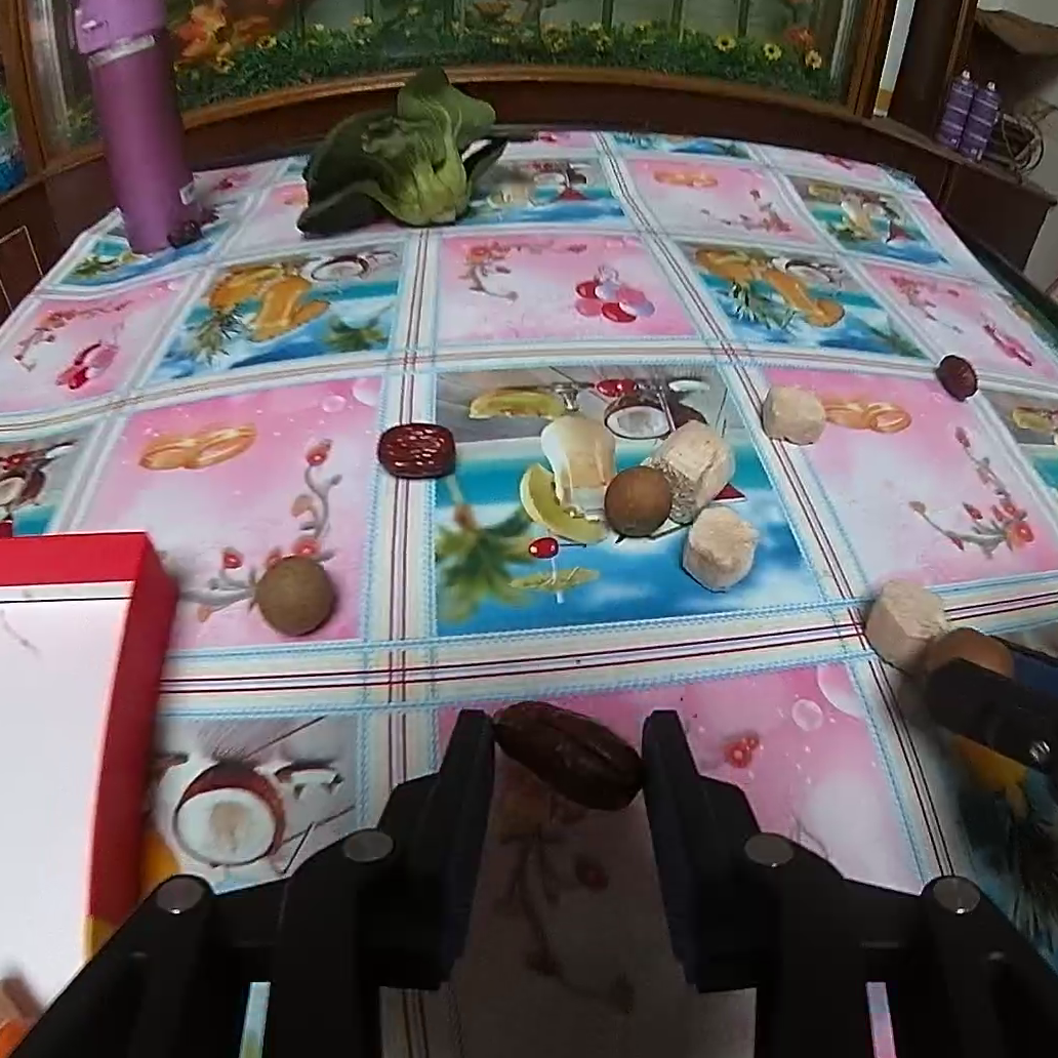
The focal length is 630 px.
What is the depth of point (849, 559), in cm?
20.7
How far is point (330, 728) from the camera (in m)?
0.159
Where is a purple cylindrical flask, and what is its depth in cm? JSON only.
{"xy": [128, 130], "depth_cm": 27.3}
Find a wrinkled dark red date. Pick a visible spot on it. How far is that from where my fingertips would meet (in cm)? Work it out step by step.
Where the fingertips would meet: at (561, 737), depth ≈ 13.1 cm
Wrinkled dark red date: at (413, 450), depth ≈ 20.8 cm
Forward = object depth - fingertip depth = 20.8 - 13.1 = 7.7 cm
Right of the fingertips ≈ -5.0 cm
Down from the fingertips ≈ -7.6 cm
Distance = √(forward² + right² + down²) = √(7.7² + (-5.0)² + (-7.6)²) = 11.9 cm
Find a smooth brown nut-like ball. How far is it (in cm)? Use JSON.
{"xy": [293, 594], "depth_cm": 16.6}
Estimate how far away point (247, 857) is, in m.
0.134
